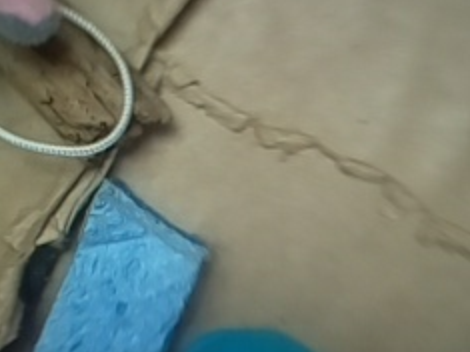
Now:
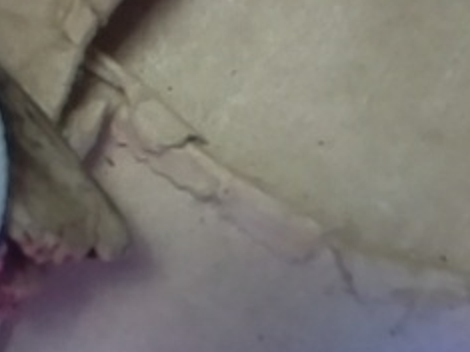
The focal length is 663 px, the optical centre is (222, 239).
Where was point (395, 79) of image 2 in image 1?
[275, 56]
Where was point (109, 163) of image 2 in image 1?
[161, 92]
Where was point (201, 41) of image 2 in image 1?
[196, 42]
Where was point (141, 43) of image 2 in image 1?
[171, 42]
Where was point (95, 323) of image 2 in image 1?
[156, 159]
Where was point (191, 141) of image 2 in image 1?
[193, 83]
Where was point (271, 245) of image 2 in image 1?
[227, 124]
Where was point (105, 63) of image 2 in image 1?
[157, 52]
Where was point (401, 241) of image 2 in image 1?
[279, 121]
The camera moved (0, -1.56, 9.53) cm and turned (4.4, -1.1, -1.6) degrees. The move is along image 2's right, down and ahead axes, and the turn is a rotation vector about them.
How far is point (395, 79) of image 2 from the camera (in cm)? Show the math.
Match in image 1: (275, 56)
Lens distortion: small
Corrected for the turn = (275, 56) rotated by (-4.4, 1.1, 1.6) degrees = (291, 111)
Disparity in x = 291 - 395 = -104 px
Pixels from centre = 291 - 222 = 69 px
Depth = (focal length * move right - pixels from centre * move ahead) / disparity = (663 * 0 - 69 * 9.53) / (-104) = (0 - 657.57) / (-104) = -657.57 / (-104) = 6.3 cm
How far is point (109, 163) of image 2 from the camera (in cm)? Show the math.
Match in image 1: (161, 92)
Lens distortion: small
Corrected for the turn = (161, 92) rotated by (-4.4, 1.1, 1.6) degrees = (178, 143)
Disparity in x = 178 - 109 = 69 px
Pixels from centre = 178 - 222 = -44 px
Depth = (focal length * move right - pixels from centre * move ahead) / disparity = (663 * 0 - (-44) * 9.53) / 69 = (0 - (-419.32)) / 69 = 419.32 / 69 = 6.1 cm
